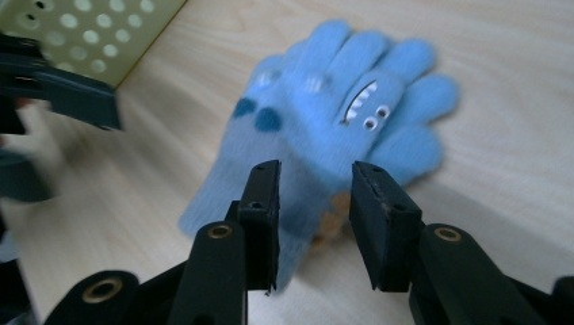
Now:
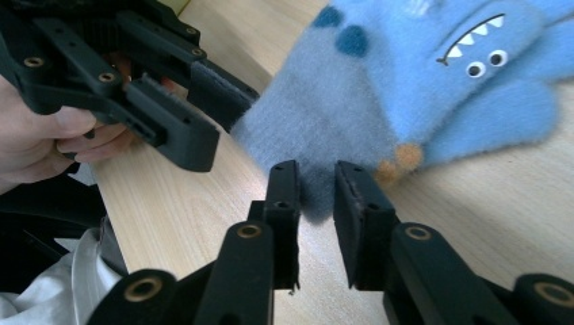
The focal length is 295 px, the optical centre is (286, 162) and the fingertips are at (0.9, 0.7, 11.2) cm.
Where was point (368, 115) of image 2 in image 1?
[299, 176]
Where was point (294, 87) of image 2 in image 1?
[232, 170]
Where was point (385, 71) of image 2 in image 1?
[301, 137]
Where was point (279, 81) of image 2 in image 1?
[217, 169]
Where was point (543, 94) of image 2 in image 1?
[425, 132]
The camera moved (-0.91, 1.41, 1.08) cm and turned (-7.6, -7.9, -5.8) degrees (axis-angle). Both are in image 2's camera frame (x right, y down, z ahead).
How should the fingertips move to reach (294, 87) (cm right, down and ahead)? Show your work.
In image 1: (232, 170)
Lens distortion: small
Corrected for the turn = (232, 170) rotated by (7.6, 7.9, 5.8) degrees = (274, 128)
Shift in y = 128 - 87 = 41 px
Pixels from centre = 128 - 162 = -34 px
Depth = (focal length × move down - pixels from centre × move ahead) / shift = (295 × 1.41 - (-34) × 1.08) / 41 = (415.95 - (-36.72)) / 41 = 452.67 / 41 = 11.0 cm
Right of the camera = (x - centre x) × depth / focal length = (294 - 286) × 11.0 / 295 = 0.3 cm
Down from the camera = (y - centre y) × depth / focal length = (87 - 162) × 11.0 / 295 = -2.8 cm
Offset = (right, down, depth) - fingertips = (0.3, -2.8, 11.0) - (0.9, 0.7, 11.2) = (-0.6, -3.5, -0.2) cm
Would the fingertips close on that exact spot? no
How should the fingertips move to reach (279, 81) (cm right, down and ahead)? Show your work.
In image 1: (217, 169)
Lens distortion: small
Corrected for the turn = (217, 169) rotated by (7.6, 7.9, 5.8) degrees = (260, 125)
Shift in y = 125 - 81 = 44 px
Pixels from centre = 125 - 162 = -37 px
Depth = (focal length × move down - pixels from centre × move ahead) / shift = (295 × 1.41 - (-37) × 1.08) / 44 = (415.95 - (-39.96)) / 44 = 455.91 / 44 = 10.4 cm
Right of the camera = (x - centre x) × depth / focal length = (279 - 286) × 10.4 / 295 = -0.2 cm
Down from the camera = (y - centre y) × depth / focal length = (81 - 162) × 10.4 / 295 = -2.9 cm
Offset = (right, down, depth) - fingertips = (-0.2, -2.9, 10.4) - (0.9, 0.7, 11.2) = (-1.1, -3.6, -0.8) cm
Would the fingertips close on that exact spot? no
